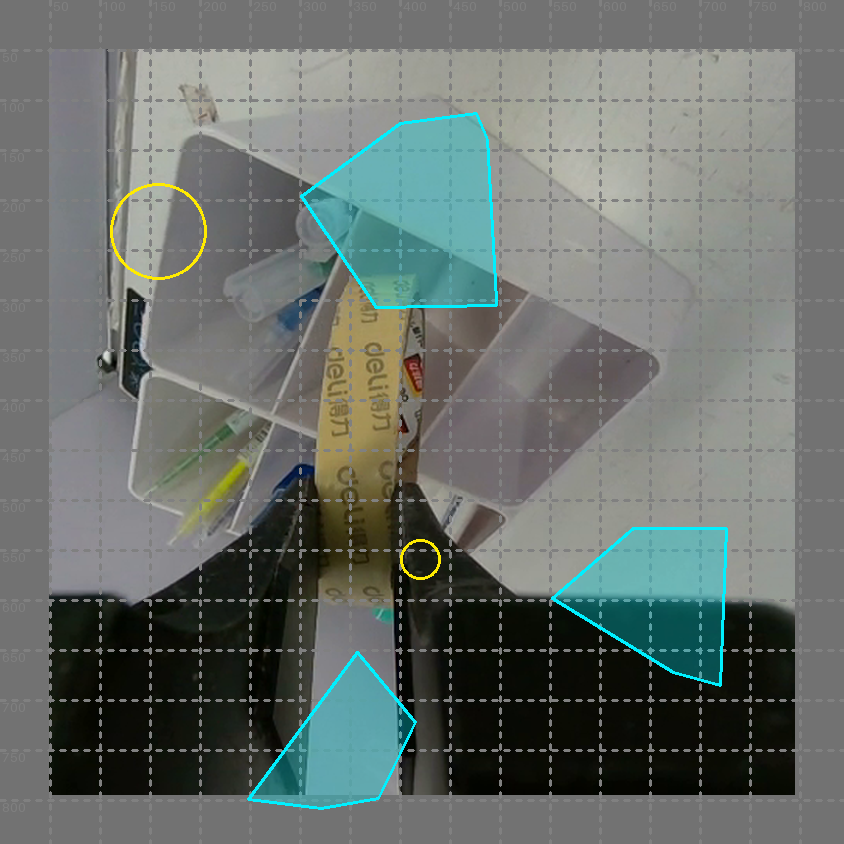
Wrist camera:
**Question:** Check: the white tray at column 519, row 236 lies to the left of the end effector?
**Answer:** no

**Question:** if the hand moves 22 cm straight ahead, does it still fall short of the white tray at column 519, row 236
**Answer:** no

